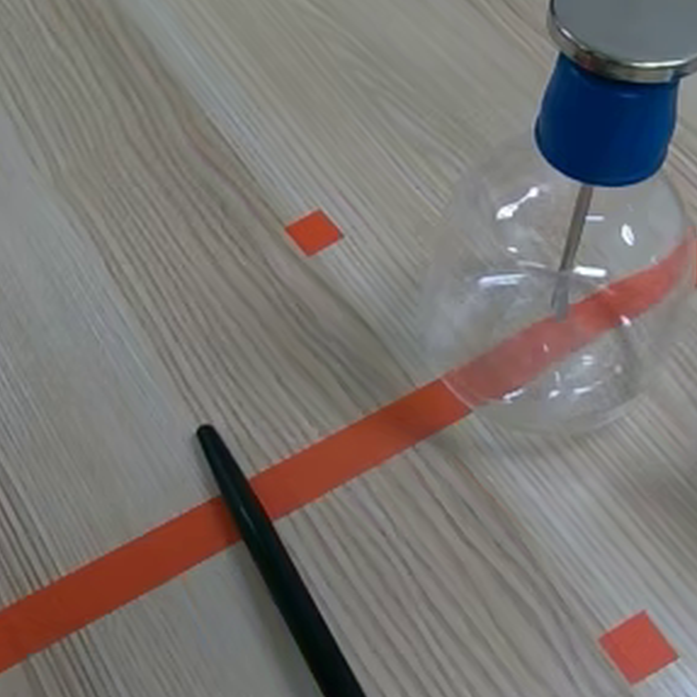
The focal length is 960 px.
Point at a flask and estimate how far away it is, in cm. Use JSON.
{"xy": [557, 285], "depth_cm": 30.2}
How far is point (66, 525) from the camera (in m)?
0.335
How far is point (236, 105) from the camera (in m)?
0.459
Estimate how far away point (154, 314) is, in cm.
38.8
